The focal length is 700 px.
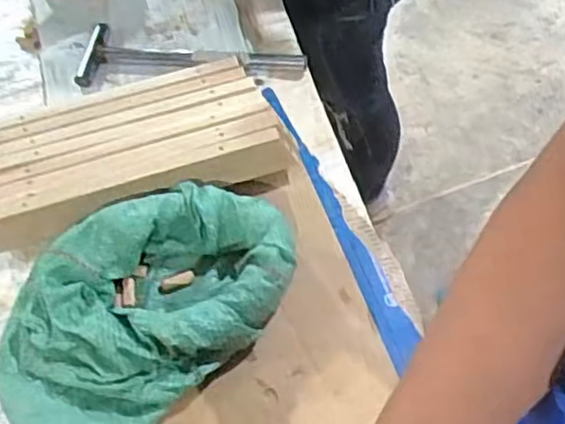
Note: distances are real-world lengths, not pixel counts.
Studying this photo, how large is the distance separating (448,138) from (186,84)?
1141 mm

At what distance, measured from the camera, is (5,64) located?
0.99 meters

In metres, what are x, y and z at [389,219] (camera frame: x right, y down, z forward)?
(0.262, 0.019, 1.699)

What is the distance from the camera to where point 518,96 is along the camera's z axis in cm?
186.6

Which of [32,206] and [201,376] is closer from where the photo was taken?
[201,376]

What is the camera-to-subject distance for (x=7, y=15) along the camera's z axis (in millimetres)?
1060

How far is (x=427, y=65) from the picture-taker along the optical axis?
1.96 metres

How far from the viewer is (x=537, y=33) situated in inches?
78.79

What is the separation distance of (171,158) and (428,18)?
4.871 ft

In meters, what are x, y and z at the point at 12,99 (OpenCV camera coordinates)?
(-0.356, -0.149, 0.950)

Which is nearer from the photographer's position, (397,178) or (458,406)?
(458,406)

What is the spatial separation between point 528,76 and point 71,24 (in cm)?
131.5

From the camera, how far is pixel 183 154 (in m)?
0.77

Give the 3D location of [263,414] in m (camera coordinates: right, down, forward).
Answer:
(-0.018, 0.192, 0.661)

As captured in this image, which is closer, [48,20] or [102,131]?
[102,131]

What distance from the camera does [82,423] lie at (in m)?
0.63

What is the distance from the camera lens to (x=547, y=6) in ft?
6.73

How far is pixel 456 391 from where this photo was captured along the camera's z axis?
339 millimetres

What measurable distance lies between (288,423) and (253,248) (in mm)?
172

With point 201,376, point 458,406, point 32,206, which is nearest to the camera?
point 458,406

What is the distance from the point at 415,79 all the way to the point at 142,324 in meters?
1.47

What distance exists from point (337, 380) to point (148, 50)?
0.53 m

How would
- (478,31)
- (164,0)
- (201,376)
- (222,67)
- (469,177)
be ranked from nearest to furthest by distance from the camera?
(201,376)
(222,67)
(164,0)
(469,177)
(478,31)
